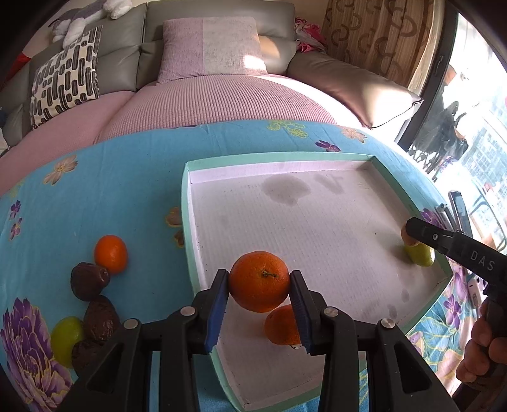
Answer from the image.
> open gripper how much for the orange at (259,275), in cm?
3.5
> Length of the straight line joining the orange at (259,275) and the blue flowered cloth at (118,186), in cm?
21.7
